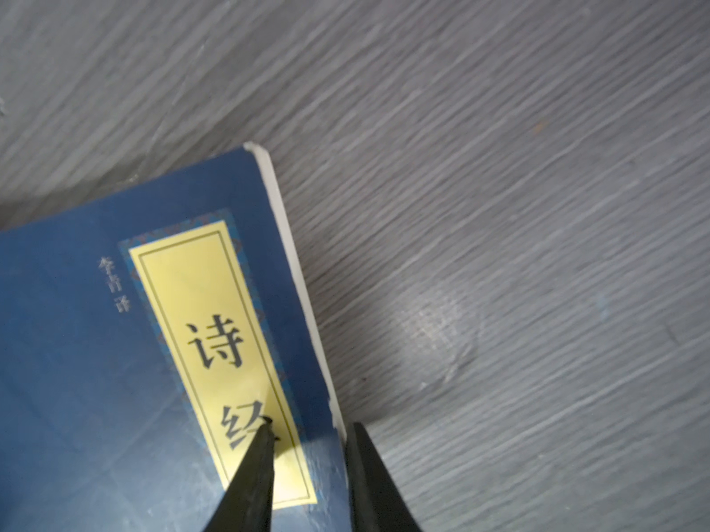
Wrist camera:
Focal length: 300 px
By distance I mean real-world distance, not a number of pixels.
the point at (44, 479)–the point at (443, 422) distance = 13.6 cm
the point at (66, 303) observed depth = 7.6 cm
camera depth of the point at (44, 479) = 8.7 cm
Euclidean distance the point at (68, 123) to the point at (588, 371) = 17.0 cm
